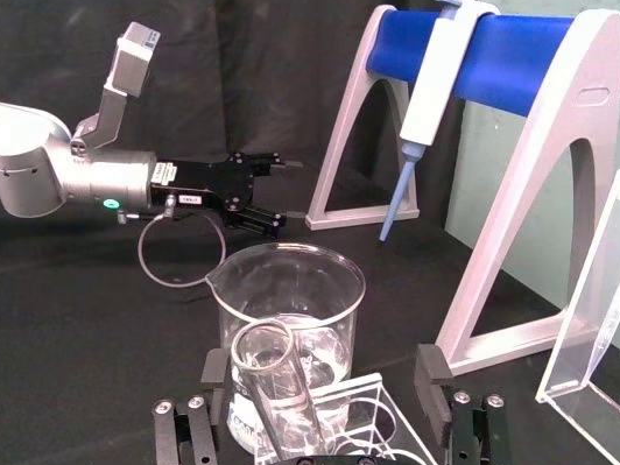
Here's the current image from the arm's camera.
How far away from the viewer does point [104, 316] sit? No need to be exact.
427 millimeters
How far from the camera would you say point [233, 48] is? No need to be exact.
810 millimeters
Could you figure out which of point [366, 361] and point [507, 56] is farther away?
point [366, 361]
what depth is point [331, 122] at
No need to be exact.
940 millimeters
How far off is point [442, 55] from whoever took this picture? No need to be exact.
376 millimeters
